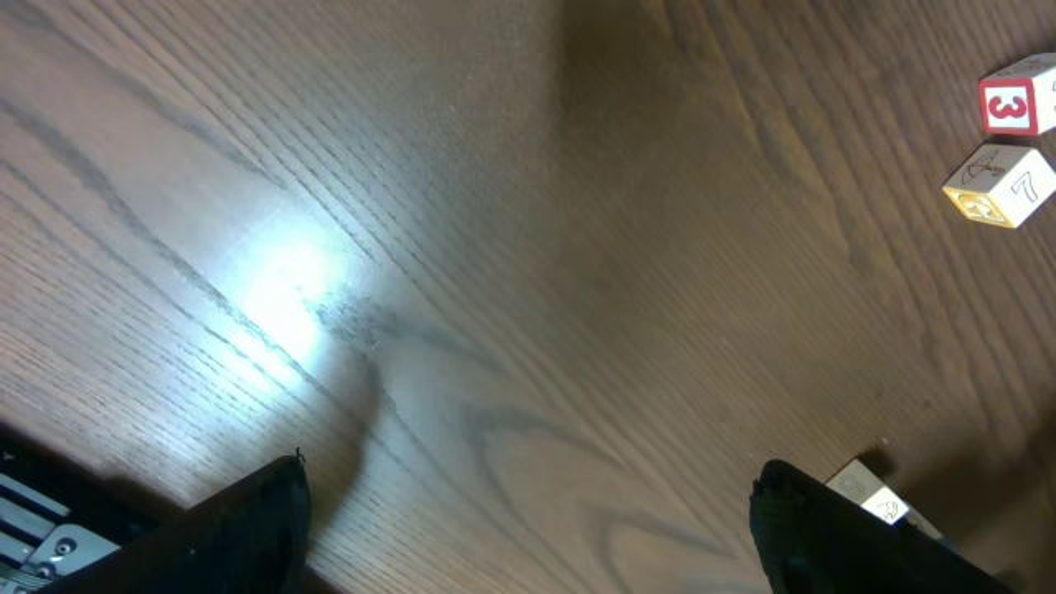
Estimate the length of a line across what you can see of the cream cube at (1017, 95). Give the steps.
Actual size ≈ 3.5 cm
Edge pixels: (1017, 63), (1017, 134)
Size in pixels = 134 - 63 = 71 px
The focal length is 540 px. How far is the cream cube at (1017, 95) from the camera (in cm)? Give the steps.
Depth = focal length * actual size / size in pixels = 540 * 3.5 / 71 = 26.6 cm
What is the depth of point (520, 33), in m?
0.248
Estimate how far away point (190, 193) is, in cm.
25.5
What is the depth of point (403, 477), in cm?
32.0
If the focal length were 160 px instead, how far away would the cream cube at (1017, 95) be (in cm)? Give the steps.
Depth = focal length * actual size / size in pixels = 160 * 3.5 / 71 = 7.9 cm
